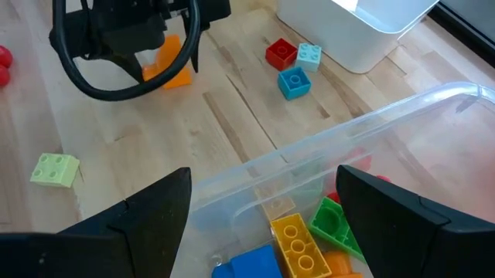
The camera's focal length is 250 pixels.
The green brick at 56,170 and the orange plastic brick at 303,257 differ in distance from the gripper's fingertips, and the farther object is the green brick.
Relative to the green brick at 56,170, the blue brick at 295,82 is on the right in the image.
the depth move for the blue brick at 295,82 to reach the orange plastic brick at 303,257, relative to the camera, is closer
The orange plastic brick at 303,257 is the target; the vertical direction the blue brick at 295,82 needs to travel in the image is down.
